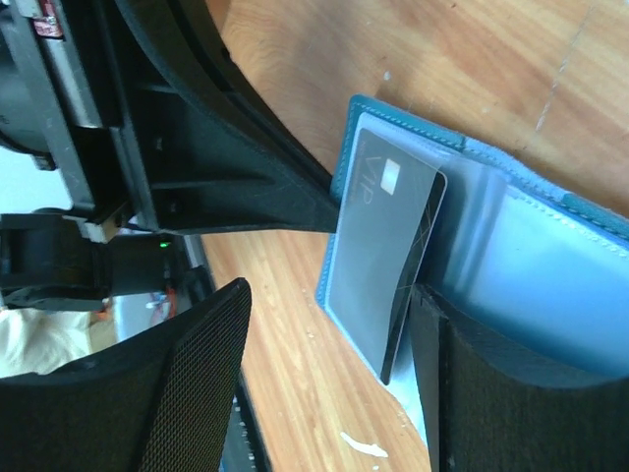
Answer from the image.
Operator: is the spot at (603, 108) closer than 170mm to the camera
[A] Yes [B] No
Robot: A
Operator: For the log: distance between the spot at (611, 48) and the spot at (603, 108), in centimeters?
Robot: 1.4cm
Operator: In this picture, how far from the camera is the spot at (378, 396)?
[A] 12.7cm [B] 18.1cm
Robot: B
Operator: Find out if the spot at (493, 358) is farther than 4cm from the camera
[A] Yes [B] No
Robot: A
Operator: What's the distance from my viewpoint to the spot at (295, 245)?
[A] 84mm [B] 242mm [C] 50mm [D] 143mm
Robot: B
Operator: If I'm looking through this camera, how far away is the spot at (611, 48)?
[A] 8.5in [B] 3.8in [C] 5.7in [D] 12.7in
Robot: B
